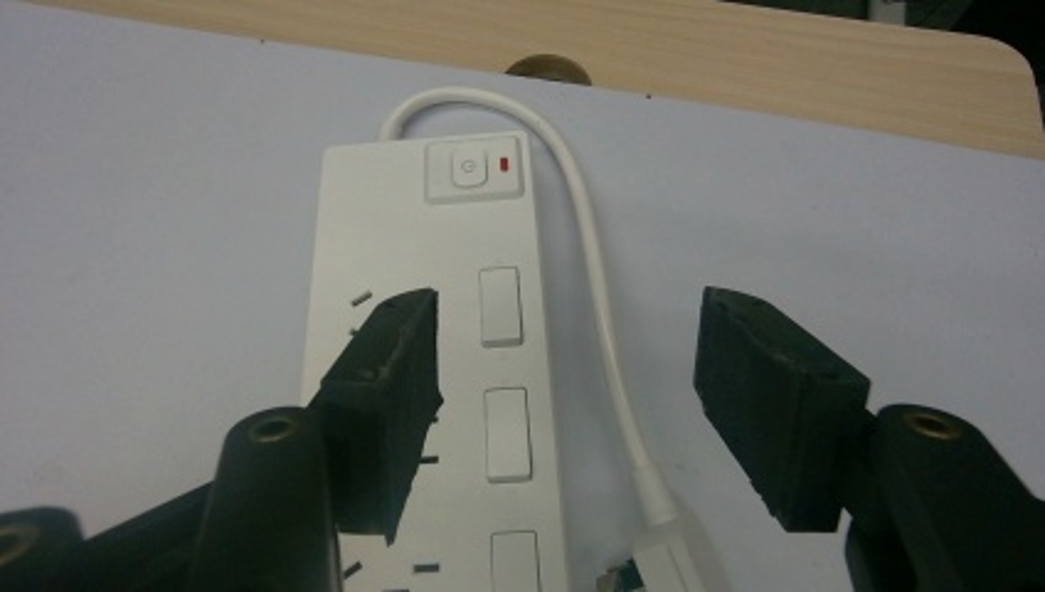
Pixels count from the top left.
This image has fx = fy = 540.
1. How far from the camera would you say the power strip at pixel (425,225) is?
It's 0.202 m away.
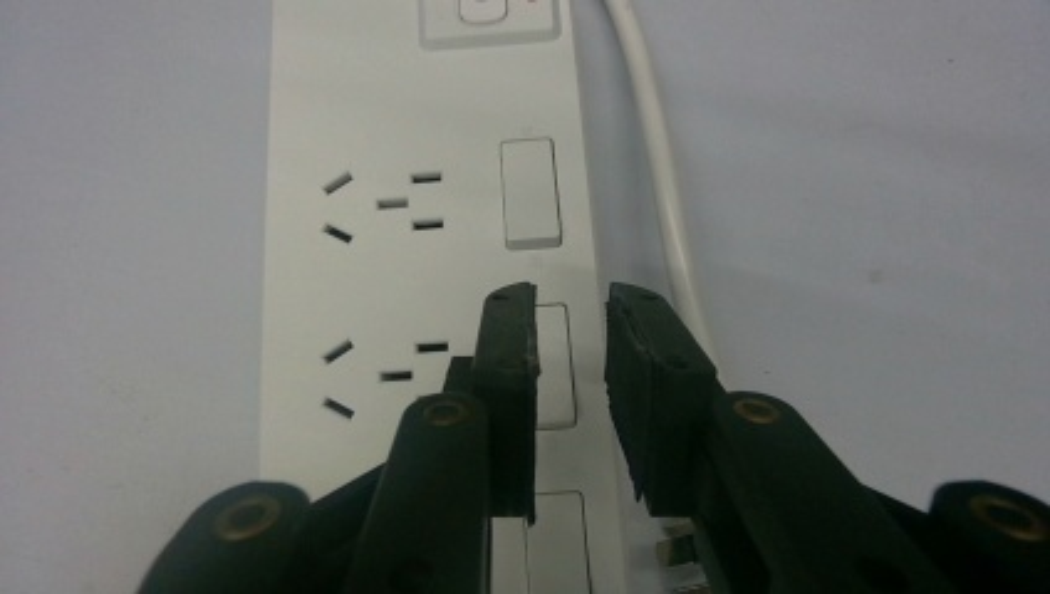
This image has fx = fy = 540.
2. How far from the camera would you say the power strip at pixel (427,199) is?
It's 0.138 m away.
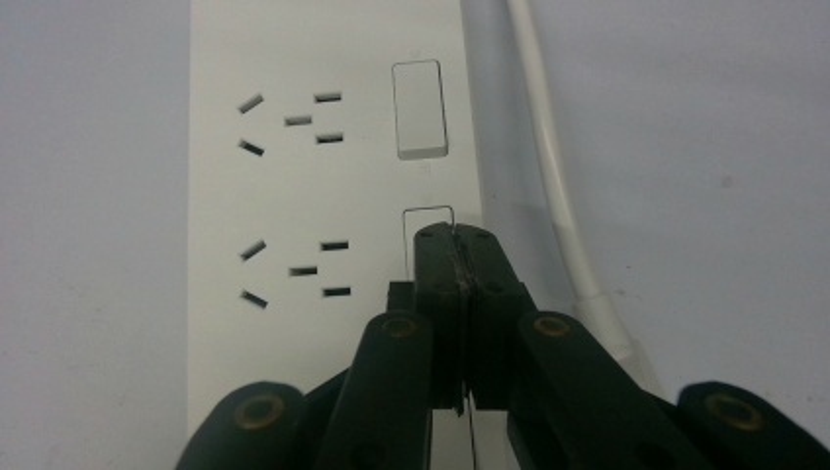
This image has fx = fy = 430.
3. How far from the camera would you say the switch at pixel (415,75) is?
It's 0.123 m away.
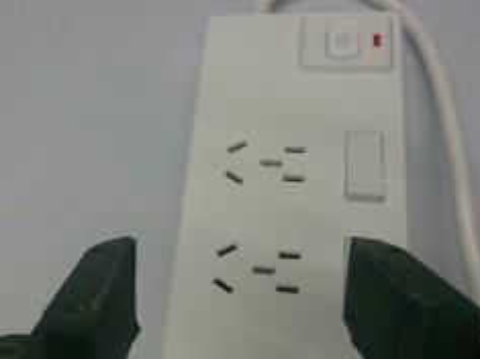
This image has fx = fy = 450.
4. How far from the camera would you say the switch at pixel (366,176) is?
It's 0.167 m away.
